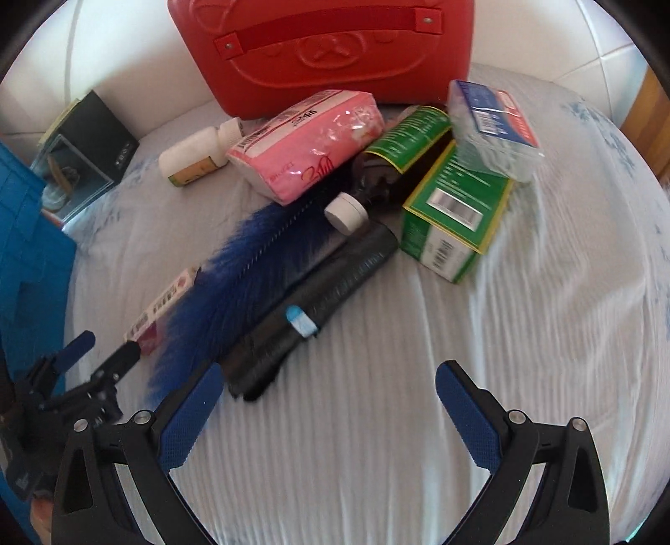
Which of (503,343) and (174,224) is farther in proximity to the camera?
(174,224)

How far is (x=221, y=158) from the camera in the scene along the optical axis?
9.46 inches

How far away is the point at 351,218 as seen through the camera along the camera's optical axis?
0.171 m

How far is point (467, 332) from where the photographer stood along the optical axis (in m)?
0.159

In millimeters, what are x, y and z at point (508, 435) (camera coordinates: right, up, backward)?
(54, -47, -54)

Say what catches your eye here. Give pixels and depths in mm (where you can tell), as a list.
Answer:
- pink tissue pack (310, 147): 171 mm
- brown bottle (398, 164): 160 mm
- white pill bottle (197, 155): 225 mm
- black tube (314, 310): 156 mm
- blue feather (247, 273): 182 mm
- clear packet (492, 126)

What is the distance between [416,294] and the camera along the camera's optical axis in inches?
6.88

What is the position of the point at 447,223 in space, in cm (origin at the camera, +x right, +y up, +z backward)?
(6.6, 3.4, -13.4)

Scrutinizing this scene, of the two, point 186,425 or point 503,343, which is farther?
point 503,343

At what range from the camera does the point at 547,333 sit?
144mm

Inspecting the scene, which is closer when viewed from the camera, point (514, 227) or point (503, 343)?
point (503, 343)

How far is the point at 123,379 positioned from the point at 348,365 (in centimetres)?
23.9

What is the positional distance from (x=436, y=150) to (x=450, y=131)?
2.9 cm

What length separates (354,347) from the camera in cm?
17.1

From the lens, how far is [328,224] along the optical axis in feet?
0.648

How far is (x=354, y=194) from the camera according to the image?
17.3cm

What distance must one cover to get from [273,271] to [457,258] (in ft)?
0.418

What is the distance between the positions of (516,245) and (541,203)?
0.067 meters
